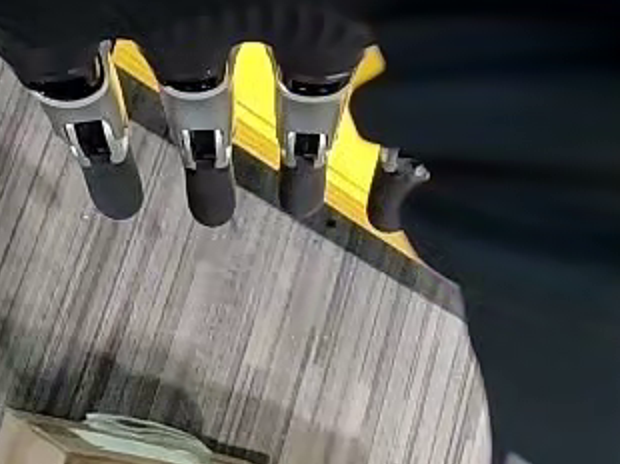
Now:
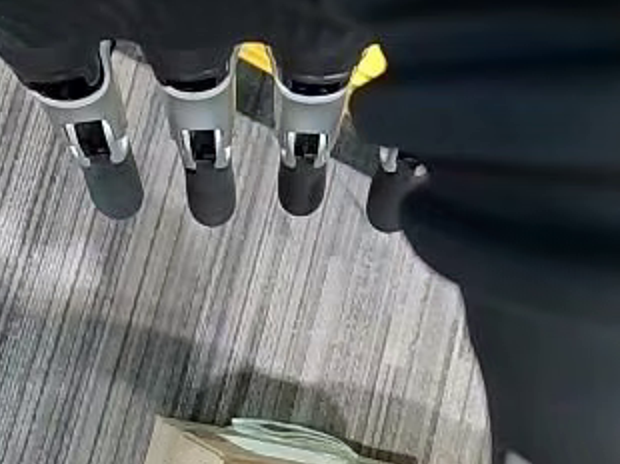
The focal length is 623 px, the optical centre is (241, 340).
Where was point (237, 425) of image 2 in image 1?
[91, 420]
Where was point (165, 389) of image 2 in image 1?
[17, 381]
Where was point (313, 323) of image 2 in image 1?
[177, 322]
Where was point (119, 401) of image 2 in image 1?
out of view
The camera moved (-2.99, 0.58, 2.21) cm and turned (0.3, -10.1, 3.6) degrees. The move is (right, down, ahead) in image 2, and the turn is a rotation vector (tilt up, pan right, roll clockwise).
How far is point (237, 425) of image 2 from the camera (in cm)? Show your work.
In image 1: (91, 420)
Lens distortion: small
Without the rotation = (91, 420) rotated by (-0.3, 10.1, -3.6) degrees = (209, 427)
Shift in x = 209 − 237 = -28 px
Pixels from centre = 209 − 241 = -32 px
Depth = (focal length × move right − pixels from centre × move ahead) ÷ shift = (623 × (-2.99) − (-32) × 2.21) ÷ (-28) = (-1862.77 − (-70.72)) ÷ (-28) = -1792.05 ÷ (-28) = 64.0 cm
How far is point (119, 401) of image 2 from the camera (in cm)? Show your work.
In image 1: out of view, so can't triangulate
Estimated depth ≈ 60.9 cm
